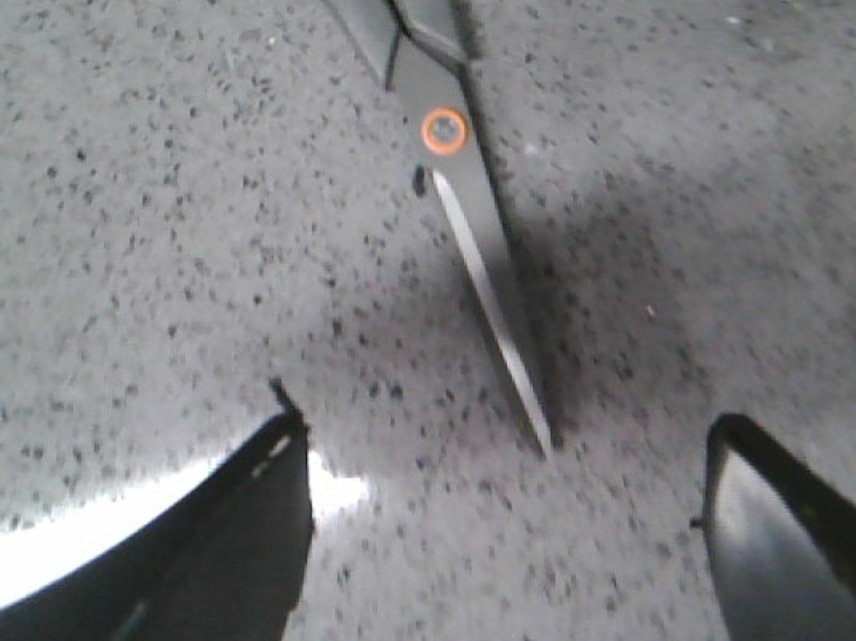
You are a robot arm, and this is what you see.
**Question:** My fingers vs the scissors at (x=432, y=96): how far apart, left to right, in cm? Answer in JSON. Use signs: + is right.
**Answer:** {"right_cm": -2.0}

**Question:** find the forward offset of the scissors at (x=432, y=96) from the fingertips along the tool axis
Give it in cm. Answer in JSON.
**Answer:** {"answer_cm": 9.4}

